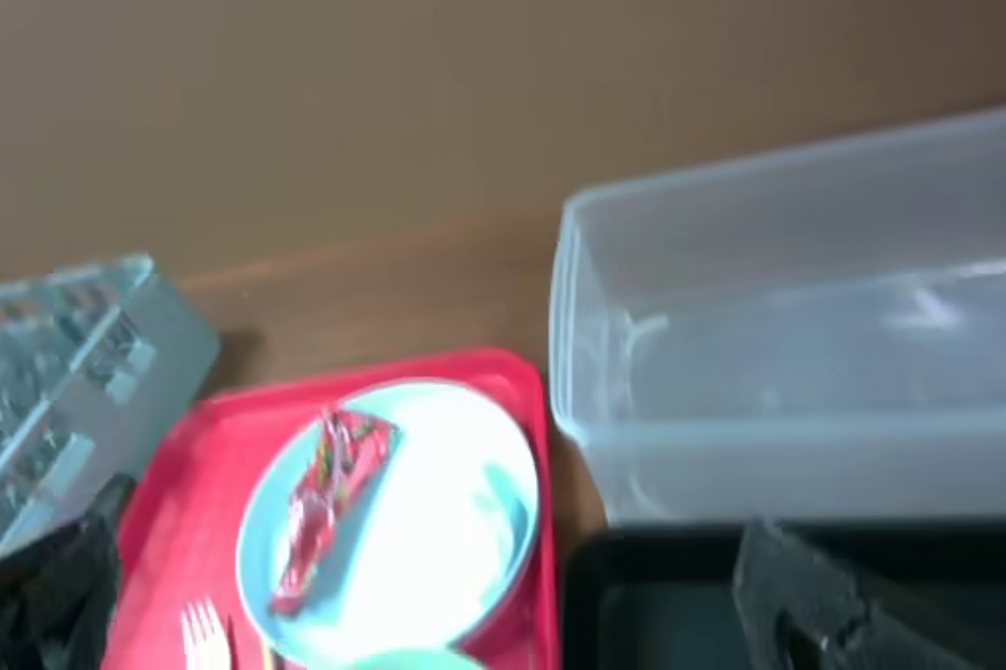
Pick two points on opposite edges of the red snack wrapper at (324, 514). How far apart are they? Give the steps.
Actual span ≈ 13.1 cm
Opposite edges: (286, 615), (363, 415)
Span in the image = √((363 - 286)² + (615 - 415)²) = 214 px
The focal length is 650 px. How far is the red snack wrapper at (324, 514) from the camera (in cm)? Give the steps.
Depth = focal length · actual span / span in the image = 650 · 13.1 / 214 = 39.8 cm
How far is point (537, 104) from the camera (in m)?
0.541
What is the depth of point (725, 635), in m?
0.283
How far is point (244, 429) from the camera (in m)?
0.493
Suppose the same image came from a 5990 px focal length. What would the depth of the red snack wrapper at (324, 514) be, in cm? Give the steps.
Depth = focal length · actual span / span in the image = 5990 · 13.1 / 214 = 366.7 cm
